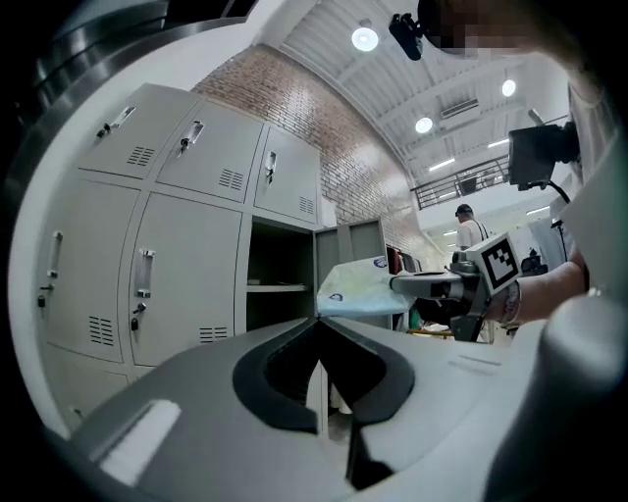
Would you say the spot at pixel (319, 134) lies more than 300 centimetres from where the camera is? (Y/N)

N

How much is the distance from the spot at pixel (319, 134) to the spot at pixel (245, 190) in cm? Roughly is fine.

164

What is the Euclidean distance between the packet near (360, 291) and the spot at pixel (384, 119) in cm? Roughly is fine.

513

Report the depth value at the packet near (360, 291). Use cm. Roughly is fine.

22

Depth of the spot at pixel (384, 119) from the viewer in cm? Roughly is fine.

315

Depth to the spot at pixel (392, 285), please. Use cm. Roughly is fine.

21

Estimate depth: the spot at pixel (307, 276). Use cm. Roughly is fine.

59

